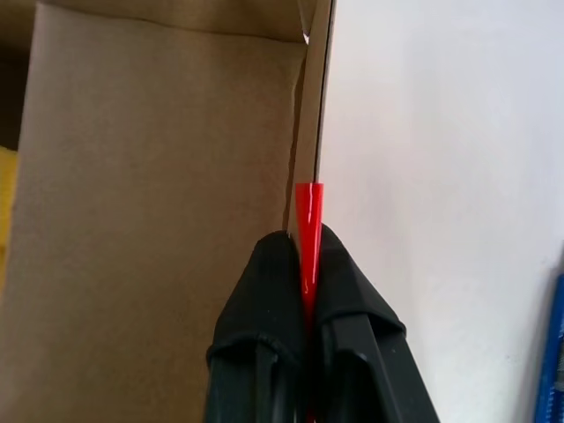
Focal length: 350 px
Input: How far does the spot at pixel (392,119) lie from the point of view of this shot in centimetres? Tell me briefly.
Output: In camera coordinates, the spot at pixel (392,119) has a depth of 20.9 centimeters.
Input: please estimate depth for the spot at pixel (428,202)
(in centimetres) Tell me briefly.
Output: Seen from the camera, the spot at pixel (428,202) lies at a depth of 20.7 centimeters.
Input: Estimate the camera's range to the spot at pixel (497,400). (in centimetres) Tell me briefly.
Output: Seen from the camera, the spot at pixel (497,400) lies at a depth of 20.0 centimeters.
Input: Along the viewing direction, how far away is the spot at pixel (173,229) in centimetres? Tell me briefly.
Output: Relative to the camera, the spot at pixel (173,229) sits at a depth of 15.4 centimeters.
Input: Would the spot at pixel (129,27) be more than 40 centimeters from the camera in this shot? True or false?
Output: false
